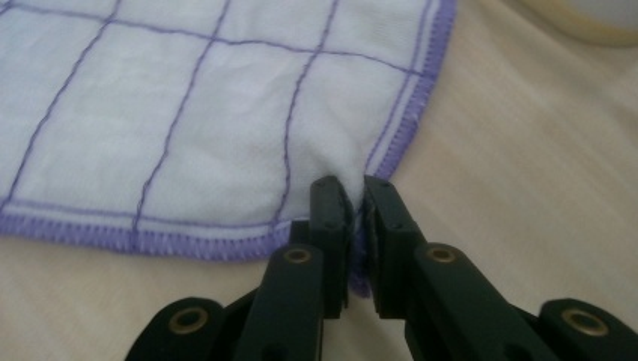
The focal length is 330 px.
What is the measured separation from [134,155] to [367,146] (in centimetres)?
7.7

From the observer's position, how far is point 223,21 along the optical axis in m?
0.139

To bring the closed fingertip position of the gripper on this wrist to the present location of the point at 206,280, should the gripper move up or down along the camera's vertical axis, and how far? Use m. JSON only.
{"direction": "down", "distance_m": 0.021}

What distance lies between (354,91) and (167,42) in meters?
0.082

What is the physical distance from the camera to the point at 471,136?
12.6cm

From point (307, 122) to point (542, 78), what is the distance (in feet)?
0.337

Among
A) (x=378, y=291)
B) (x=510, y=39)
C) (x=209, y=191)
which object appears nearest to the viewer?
(x=378, y=291)

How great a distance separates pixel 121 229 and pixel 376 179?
0.076 meters

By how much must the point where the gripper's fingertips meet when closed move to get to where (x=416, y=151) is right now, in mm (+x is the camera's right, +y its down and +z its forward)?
(27, -17, 7)

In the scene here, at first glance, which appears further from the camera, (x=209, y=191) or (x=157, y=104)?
(x=157, y=104)

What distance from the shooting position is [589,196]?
0.388 feet

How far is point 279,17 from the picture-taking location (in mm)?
136

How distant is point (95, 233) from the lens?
9.5cm

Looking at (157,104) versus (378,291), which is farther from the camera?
(157,104)

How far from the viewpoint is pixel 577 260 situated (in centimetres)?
11.1

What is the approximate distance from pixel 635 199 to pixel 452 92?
0.075m

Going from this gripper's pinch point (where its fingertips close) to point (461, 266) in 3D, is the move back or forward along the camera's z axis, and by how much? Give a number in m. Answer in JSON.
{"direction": "back", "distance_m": 0.048}

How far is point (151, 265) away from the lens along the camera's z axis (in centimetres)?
9.4

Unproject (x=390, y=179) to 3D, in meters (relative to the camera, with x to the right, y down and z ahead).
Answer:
(0.023, 0.000, 0.103)

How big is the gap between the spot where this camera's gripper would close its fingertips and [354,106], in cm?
3.2

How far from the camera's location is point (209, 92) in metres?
0.121

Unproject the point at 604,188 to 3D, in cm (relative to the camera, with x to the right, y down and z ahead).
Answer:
(10.5, 0.3, 11.9)

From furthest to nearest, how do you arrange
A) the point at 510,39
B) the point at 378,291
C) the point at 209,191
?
the point at 510,39 → the point at 209,191 → the point at 378,291

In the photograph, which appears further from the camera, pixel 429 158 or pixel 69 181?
pixel 429 158

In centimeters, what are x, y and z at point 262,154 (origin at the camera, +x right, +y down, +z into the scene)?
(-1.8, -0.8, 10.5)

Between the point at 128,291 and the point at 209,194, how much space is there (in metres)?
0.047

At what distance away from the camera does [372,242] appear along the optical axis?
0.271 feet
